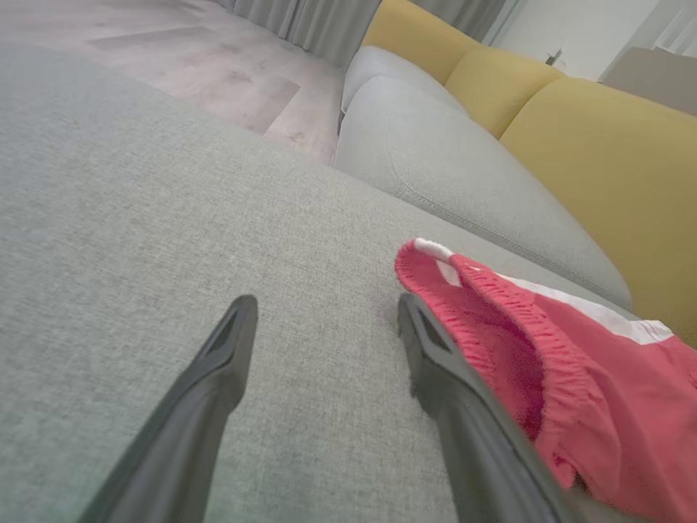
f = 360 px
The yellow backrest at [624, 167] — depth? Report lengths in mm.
888
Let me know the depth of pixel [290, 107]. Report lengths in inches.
66.6
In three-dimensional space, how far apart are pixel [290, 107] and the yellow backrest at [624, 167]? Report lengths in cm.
133.5
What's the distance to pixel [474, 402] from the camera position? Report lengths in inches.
2.8
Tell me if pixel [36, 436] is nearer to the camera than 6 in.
Yes
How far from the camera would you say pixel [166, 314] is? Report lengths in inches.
5.3
